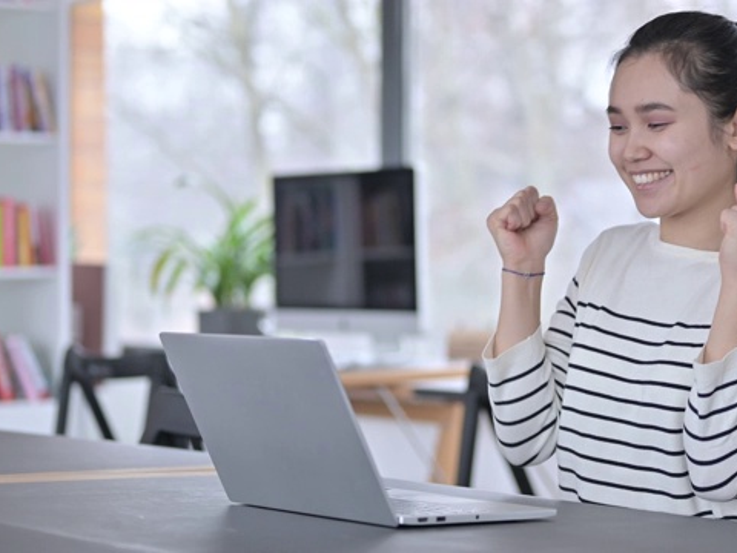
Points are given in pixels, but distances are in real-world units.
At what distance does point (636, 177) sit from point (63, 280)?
3.23 m

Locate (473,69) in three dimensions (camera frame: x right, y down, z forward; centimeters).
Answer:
(31, -61, 476)

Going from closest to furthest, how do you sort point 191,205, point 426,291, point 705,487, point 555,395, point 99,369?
point 705,487 < point 555,395 < point 99,369 < point 426,291 < point 191,205

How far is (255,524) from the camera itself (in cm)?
146

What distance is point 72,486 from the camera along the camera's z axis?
1738 mm

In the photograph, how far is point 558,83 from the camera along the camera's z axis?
454cm

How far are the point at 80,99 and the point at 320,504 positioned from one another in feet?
15.8

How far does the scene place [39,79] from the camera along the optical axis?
482 cm

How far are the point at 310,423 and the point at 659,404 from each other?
20.4 inches

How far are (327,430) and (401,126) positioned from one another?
3722 millimetres

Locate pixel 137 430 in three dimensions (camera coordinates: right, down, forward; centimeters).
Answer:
(-72, 48, 502)

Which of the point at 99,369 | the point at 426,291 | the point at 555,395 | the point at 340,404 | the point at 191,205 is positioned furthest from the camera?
the point at 191,205

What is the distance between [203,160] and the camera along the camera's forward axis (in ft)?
18.7

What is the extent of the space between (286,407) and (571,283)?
0.67 m

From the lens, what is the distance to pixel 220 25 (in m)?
5.52

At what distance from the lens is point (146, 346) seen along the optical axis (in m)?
5.46

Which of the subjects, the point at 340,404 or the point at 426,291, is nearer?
the point at 340,404

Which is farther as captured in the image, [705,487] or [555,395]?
[555,395]

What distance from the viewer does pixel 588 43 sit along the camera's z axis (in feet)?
14.6

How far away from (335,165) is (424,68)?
0.51 metres

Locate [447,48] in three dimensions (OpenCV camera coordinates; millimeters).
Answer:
(239, -688, 4863)

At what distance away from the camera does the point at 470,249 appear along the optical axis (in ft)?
15.8

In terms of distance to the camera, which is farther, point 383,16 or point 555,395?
point 383,16
